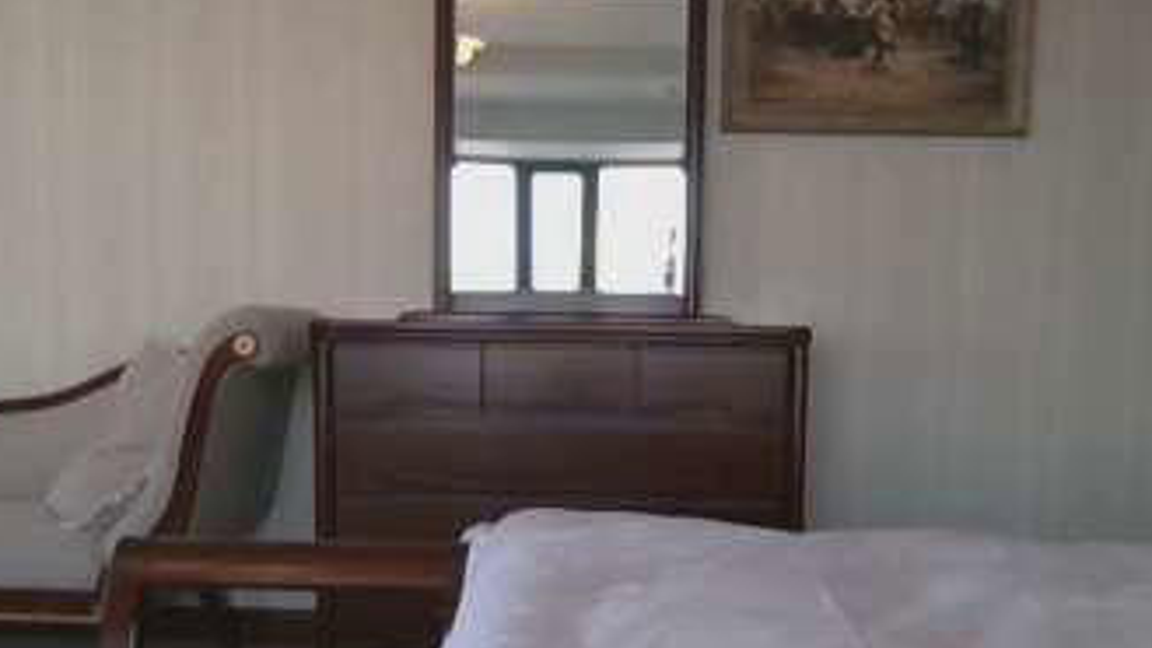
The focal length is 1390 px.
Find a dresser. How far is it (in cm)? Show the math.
Position in the image: (456, 418)
Endpoints: (316, 427), (803, 427)
Size in the image = 803 − 316 = 487 px
True size ≈ 113.8 cm
Depth = focal length × true size / size in the image = 1390 × 113.8 / 487 = 324.8 cm
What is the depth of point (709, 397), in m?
3.223
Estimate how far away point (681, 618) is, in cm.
115.4
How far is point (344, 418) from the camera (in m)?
3.238
